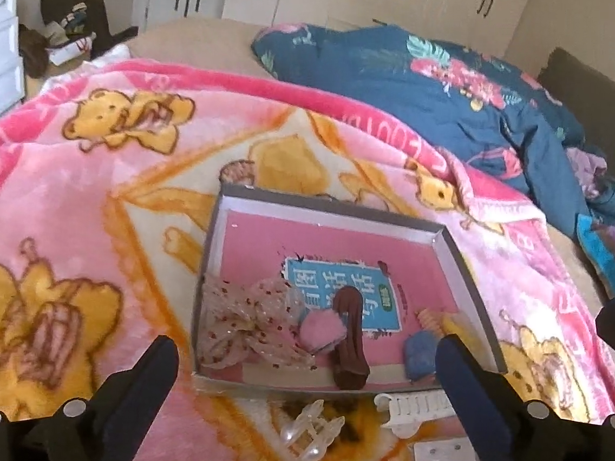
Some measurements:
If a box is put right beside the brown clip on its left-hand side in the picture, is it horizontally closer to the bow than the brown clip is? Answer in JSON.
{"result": "yes"}
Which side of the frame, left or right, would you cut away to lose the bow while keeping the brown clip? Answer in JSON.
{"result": "left"}
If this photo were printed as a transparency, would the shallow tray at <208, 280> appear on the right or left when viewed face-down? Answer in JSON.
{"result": "right"}
